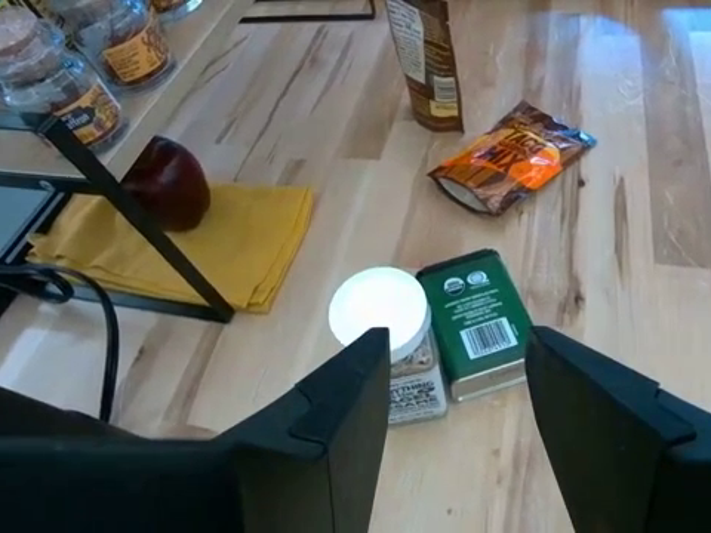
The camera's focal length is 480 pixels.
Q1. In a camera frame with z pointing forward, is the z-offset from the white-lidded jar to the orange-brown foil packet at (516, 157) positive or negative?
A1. positive

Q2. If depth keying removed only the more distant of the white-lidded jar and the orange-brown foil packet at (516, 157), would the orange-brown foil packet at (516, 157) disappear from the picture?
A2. yes

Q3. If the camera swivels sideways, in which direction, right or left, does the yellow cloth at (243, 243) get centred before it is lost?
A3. left

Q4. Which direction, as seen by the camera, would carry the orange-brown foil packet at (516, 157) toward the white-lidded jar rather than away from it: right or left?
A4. left

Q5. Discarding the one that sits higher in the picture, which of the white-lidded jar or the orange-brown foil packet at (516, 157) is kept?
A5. the white-lidded jar

